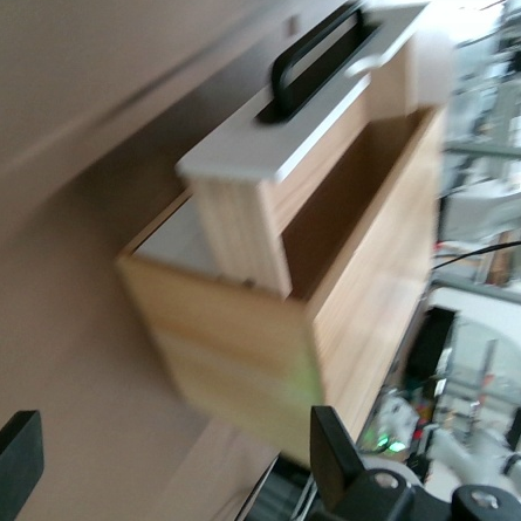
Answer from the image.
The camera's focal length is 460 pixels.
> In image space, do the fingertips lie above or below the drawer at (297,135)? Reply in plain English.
In the picture, the fingertips are below the drawer at (297,135).
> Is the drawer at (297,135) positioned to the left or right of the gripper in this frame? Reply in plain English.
Relative to the end effector, the drawer at (297,135) falls on the right.
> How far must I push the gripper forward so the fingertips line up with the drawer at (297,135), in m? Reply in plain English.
The forward offset of the drawer at (297,135) from the gripper's fingertips along the gripper's pointing direction is 0.144 metres.
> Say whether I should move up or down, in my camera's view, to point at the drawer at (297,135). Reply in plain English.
Seen from the hand camera, aiming at the drawer at (297,135) calls for a shift up.
